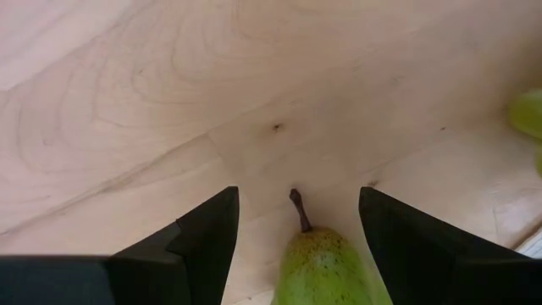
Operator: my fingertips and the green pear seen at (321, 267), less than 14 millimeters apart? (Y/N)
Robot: N
